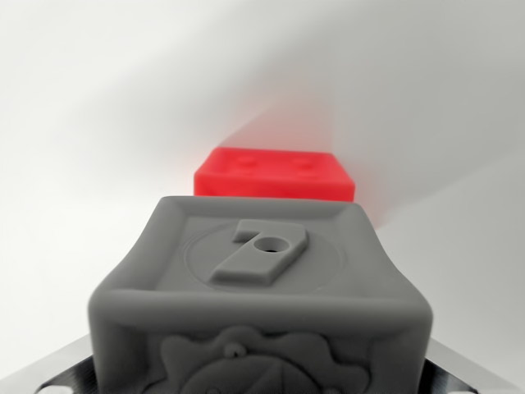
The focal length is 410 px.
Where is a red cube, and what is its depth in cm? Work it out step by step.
Pixel: (232, 171)
Opposite edges: (197, 171), (349, 176)
Size in pixels = sqrt((349 - 197)^2 + (176 - 171)^2) = 152 px
True size ≈ 5.3 cm
Depth = focal length * true size / size in pixels = 410 * 5.3 / 152 = 14.3 cm
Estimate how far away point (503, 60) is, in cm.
17.5
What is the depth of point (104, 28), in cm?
17.2
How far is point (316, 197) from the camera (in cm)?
13.9
